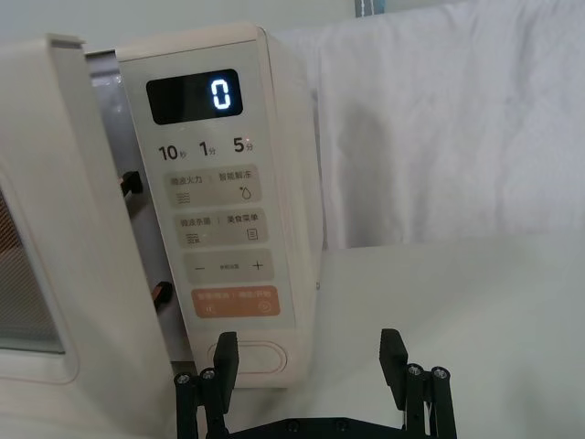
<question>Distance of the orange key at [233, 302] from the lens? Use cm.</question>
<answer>23.8 cm</answer>
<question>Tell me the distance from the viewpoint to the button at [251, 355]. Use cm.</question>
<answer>25.2 cm</answer>
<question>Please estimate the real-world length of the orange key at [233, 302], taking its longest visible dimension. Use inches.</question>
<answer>2.3 in</answer>
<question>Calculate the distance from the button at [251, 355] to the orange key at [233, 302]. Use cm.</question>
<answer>4.4 cm</answer>
